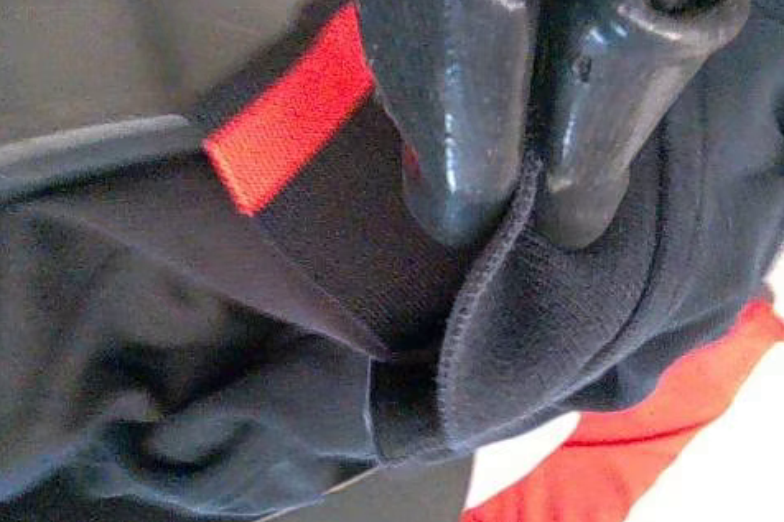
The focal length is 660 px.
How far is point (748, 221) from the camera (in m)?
0.13
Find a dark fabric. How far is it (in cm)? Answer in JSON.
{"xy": [603, 320], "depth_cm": 10.1}
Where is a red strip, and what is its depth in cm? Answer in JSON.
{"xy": [284, 122], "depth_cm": 10.2}
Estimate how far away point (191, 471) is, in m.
0.21
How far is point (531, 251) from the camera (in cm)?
9.4
